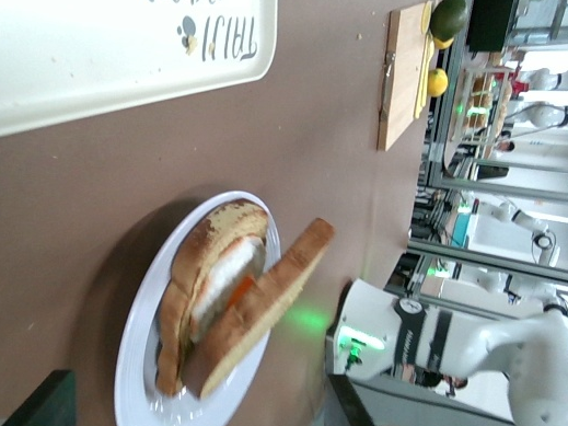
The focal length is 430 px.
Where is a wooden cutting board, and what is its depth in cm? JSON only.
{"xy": [405, 37], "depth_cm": 74.6}
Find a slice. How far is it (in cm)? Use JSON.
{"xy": [238, 331], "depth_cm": 26.8}
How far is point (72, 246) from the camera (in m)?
0.24
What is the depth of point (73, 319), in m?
0.25
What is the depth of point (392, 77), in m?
0.74
